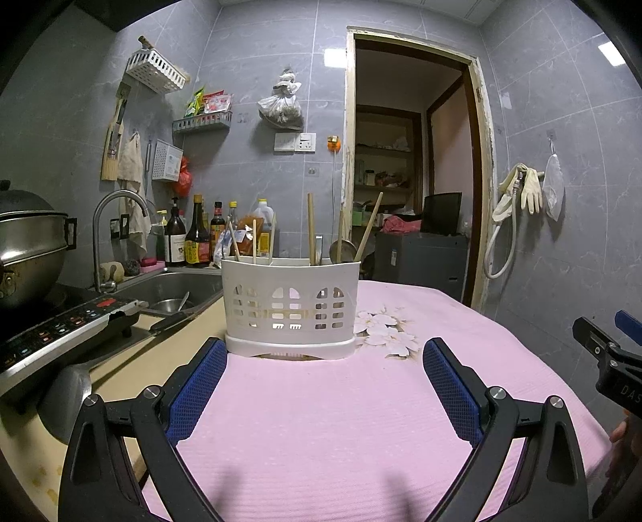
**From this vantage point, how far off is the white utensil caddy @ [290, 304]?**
294 millimeters

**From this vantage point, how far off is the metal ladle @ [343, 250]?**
328 millimeters

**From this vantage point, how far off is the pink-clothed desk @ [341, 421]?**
195 millimeters

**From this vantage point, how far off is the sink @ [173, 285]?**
732 millimeters

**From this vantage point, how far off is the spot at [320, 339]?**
307 millimeters

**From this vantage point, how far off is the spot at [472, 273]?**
1095 millimeters

